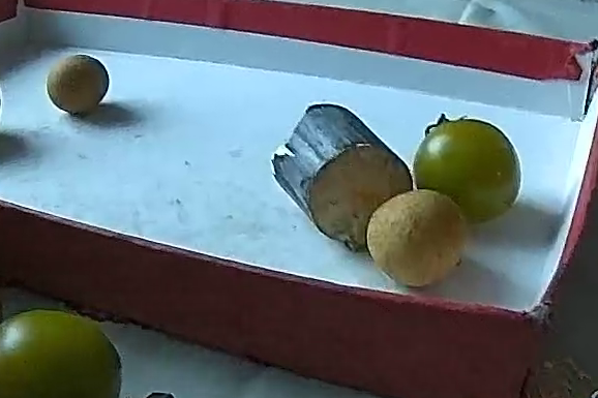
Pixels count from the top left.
[request] If y increases upward from the bottom of the image, is the y of the green fruit at column 50, row 370 minus the y of the green tomato at column 464, row 160 positive or negative?
[reply] Negative
[request] Would `dist(the green fruit at column 50, row 370) < dist(the green tomato at column 464, row 160)` evaluate to true, with dist measured from the camera?
[reply] Yes
[request] If you cut the picture in two and binned the half without the part of the tray at column 147, row 211, which half, left or right, did you bin?
[reply] Right
[request] To make the round brown fruit at column 418, row 235 bump the green fruit at column 50, row 370 by a sideways shove, should the shove go rightward or leftward, as the camera sees it?
[reply] Leftward
[request] Moving the round brown fruit at column 418, row 235 which way, left or right, would make it more off-centre in the picture?
[reply] Right
[request] To bring the camera into contact with one of the green fruit at column 50, row 370 or the green tomato at column 464, row 160, which needs less travel?
[reply] The green fruit
